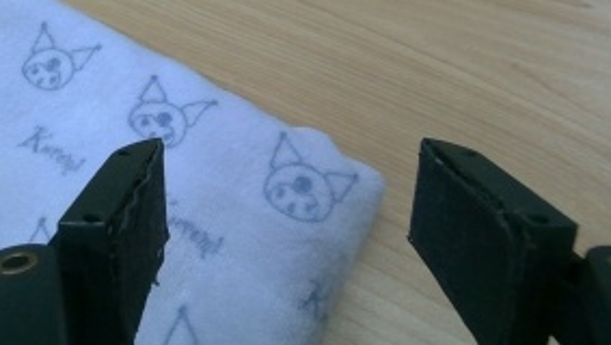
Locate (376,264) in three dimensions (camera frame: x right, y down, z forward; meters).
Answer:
(0.023, 0.031, 0.164)

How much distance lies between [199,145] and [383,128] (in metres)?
0.08

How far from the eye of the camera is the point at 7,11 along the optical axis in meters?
0.16

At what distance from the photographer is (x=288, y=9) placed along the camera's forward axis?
22.6 cm

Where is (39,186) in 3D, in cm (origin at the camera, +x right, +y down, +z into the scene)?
(-8.4, 0.5, 14.0)

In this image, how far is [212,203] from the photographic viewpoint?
0.14 meters

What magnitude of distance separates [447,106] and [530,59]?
0.164 ft

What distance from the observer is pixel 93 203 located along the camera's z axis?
0.232ft

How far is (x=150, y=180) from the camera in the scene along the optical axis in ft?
0.28

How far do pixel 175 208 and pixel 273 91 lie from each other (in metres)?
0.08

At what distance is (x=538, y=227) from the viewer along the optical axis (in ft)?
0.23

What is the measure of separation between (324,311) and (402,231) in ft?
0.16

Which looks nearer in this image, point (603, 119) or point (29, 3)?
point (29, 3)

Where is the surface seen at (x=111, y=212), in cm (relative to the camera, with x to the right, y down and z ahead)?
(-2.9, 0.6, 6.8)

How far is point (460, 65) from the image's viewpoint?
0.701 feet

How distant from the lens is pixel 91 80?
0.16 m

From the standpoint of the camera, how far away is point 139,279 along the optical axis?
0.257 feet

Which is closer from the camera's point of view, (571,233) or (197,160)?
(571,233)

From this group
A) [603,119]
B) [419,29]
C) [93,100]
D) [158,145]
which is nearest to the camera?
[158,145]

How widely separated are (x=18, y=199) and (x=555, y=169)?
191 millimetres

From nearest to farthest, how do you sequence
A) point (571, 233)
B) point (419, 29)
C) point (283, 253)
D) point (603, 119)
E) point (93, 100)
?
point (571, 233) → point (283, 253) → point (93, 100) → point (603, 119) → point (419, 29)

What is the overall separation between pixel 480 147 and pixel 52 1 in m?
0.18

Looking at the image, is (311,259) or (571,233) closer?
(571,233)
